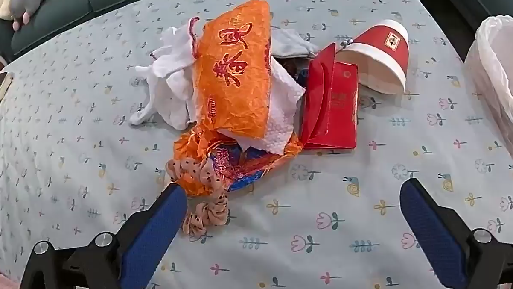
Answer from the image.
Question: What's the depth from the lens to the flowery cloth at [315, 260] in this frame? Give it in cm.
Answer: 19.3

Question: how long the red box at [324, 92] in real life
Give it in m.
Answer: 0.097

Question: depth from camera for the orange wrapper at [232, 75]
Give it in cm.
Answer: 22.9

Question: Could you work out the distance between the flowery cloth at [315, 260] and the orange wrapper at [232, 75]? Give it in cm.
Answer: 17.7

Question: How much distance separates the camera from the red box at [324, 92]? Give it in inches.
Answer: 9.1

